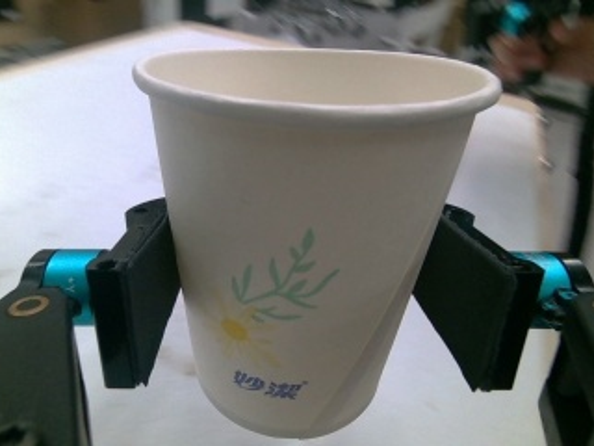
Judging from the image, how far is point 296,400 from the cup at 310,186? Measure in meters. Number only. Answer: 0.051
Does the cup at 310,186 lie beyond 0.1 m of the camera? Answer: No
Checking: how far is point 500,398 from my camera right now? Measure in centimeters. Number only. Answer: 18.7
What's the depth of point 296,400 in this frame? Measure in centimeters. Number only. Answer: 8.7
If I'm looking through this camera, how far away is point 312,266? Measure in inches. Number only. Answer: 2.7
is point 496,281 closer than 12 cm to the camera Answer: Yes
